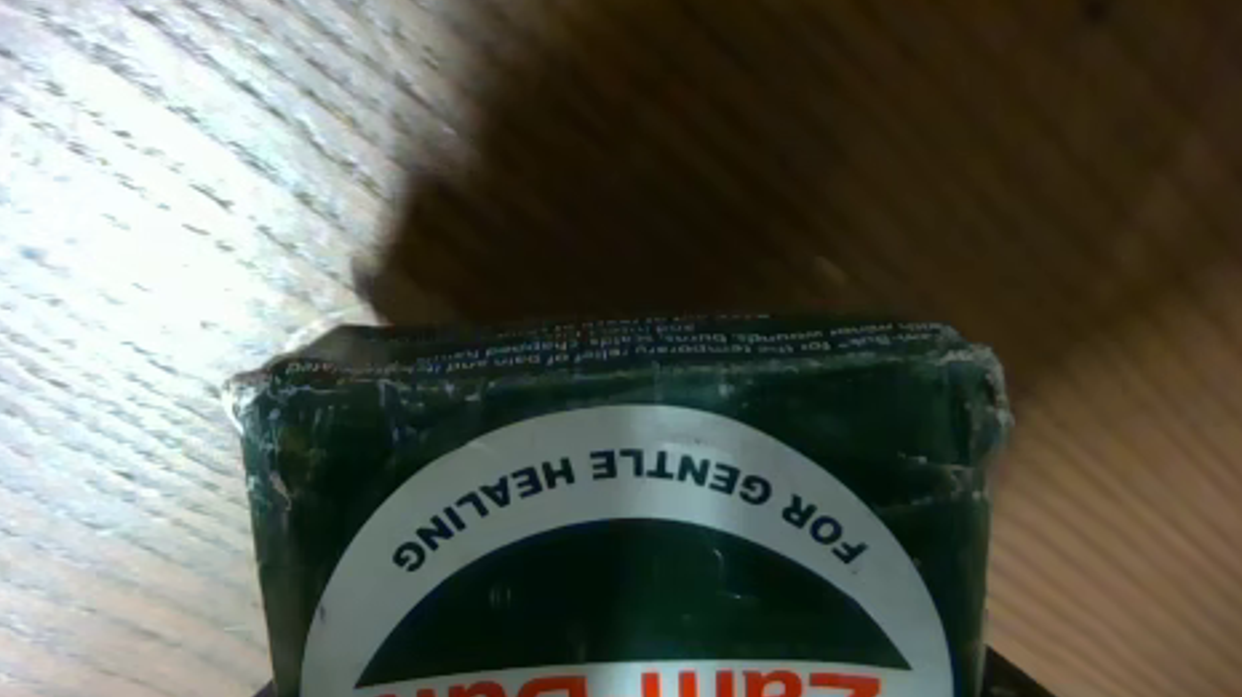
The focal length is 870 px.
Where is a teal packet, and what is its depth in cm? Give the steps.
Position in the image: (623, 527)
Opposite edges: (265, 596), (981, 596)
Size in pixels = 981 - 265 = 716 px
Physical size ≈ 5.8 cm
Depth = focal length * physical size / size in pixels = 870 * 5.8 / 716 = 7.0 cm
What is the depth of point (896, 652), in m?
0.069
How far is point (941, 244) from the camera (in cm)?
9.7
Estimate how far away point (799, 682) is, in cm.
6.8
